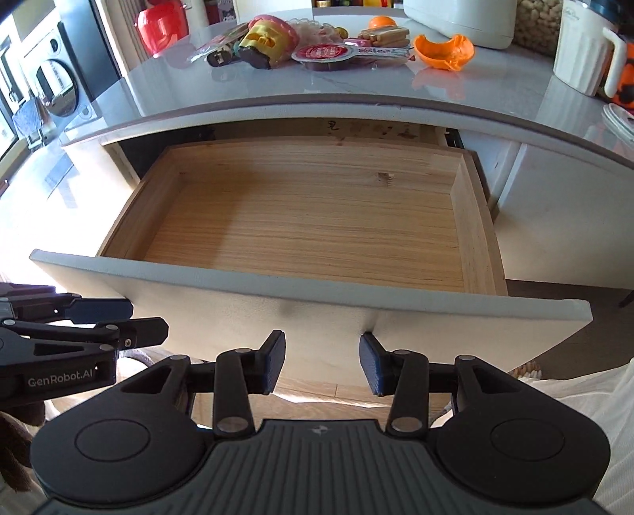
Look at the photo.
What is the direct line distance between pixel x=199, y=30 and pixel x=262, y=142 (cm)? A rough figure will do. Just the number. 48
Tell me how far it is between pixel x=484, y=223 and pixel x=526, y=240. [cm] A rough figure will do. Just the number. 11
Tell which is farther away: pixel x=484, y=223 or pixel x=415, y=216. pixel x=415, y=216
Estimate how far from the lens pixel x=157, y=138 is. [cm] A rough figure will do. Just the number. 34
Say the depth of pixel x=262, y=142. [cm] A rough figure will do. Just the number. 33
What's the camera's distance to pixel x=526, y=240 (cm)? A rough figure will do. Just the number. 30
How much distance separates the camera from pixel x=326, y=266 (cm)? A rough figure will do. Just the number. 30
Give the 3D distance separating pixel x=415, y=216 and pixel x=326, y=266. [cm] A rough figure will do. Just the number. 12
